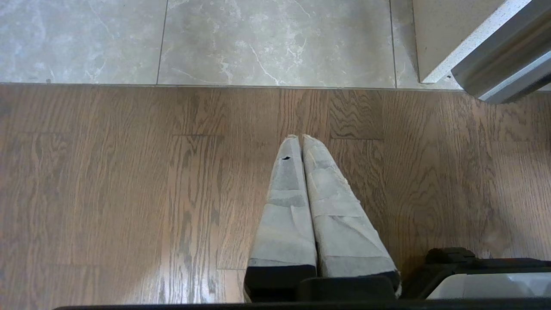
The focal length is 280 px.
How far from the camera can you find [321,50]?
73.3cm

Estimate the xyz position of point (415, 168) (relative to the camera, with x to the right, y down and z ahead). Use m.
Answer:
(0.334, 0.024, 0.667)

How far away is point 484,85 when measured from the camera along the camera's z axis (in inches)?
25.57

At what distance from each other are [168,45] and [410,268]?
812 millimetres

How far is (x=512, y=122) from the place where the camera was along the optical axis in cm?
68.6

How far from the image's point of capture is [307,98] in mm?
706

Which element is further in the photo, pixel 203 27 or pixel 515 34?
pixel 203 27

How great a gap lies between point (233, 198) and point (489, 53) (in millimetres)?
648

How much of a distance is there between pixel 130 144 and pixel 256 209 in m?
0.349

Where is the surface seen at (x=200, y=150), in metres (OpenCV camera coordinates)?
(-0.183, -0.021, 0.680)

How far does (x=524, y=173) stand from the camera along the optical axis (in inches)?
26.01

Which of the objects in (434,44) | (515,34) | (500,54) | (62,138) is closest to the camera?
(515,34)

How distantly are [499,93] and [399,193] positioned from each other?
0.339 meters

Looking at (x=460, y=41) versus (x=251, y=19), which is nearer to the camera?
(x=460, y=41)

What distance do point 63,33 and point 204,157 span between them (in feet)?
1.731

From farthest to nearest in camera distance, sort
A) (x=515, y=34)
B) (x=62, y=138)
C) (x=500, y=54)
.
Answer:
(x=62, y=138) > (x=500, y=54) > (x=515, y=34)

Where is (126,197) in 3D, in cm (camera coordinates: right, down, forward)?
(-35.3, 9.1, 65.8)

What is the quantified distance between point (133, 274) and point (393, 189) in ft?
2.064

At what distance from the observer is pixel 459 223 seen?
2.104 feet

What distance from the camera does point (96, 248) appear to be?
0.636 meters

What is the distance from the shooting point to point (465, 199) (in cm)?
65.1

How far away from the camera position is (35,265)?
2.066 ft

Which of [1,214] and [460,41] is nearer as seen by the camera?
[460,41]
